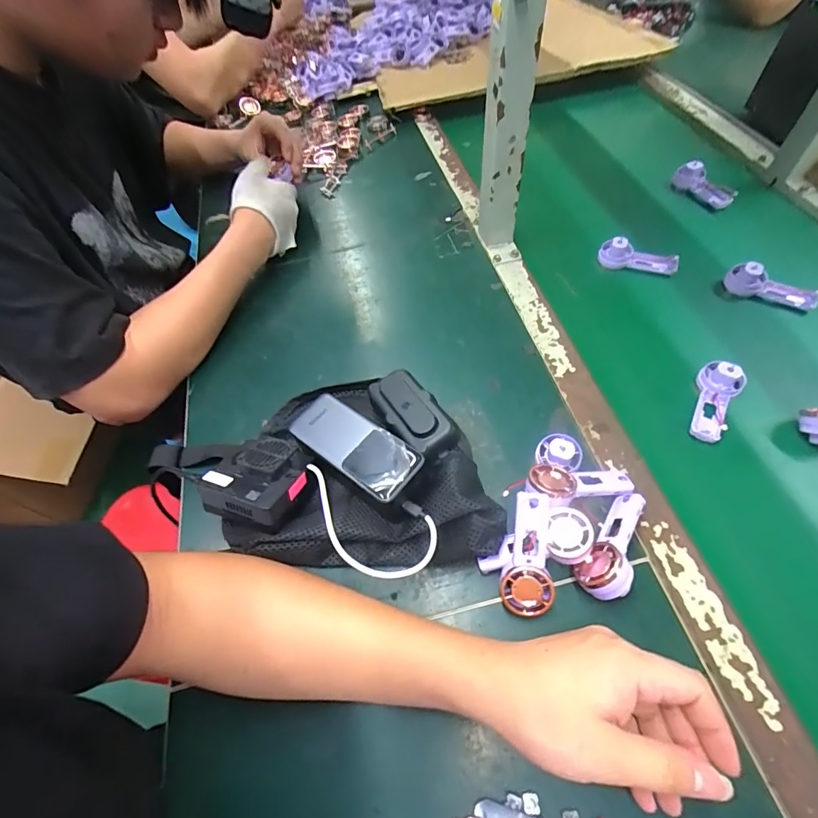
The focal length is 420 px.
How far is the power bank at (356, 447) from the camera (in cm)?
37.1
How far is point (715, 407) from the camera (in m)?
0.40
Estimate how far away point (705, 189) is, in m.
0.60
